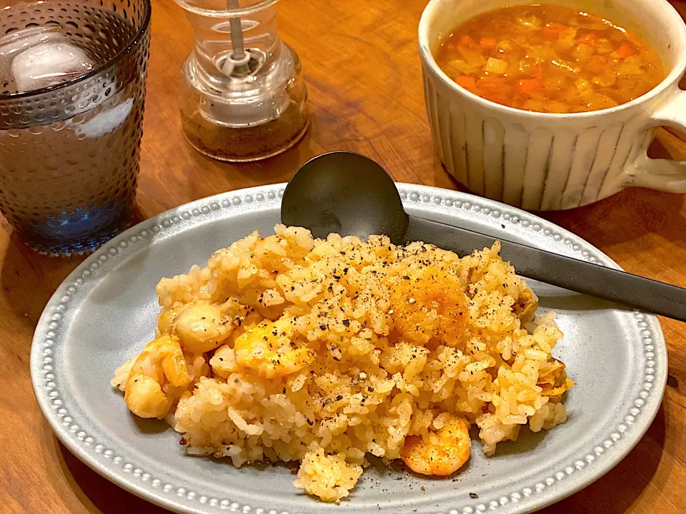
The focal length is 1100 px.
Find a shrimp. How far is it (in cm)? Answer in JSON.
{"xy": [156, 378], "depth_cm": 40.0}
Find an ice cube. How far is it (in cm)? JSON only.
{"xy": [48, 65], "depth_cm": 46.7}
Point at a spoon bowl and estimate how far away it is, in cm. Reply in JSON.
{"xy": [344, 198], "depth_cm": 46.4}
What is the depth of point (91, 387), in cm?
41.0
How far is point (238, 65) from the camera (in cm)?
54.6
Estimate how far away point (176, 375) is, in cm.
39.9
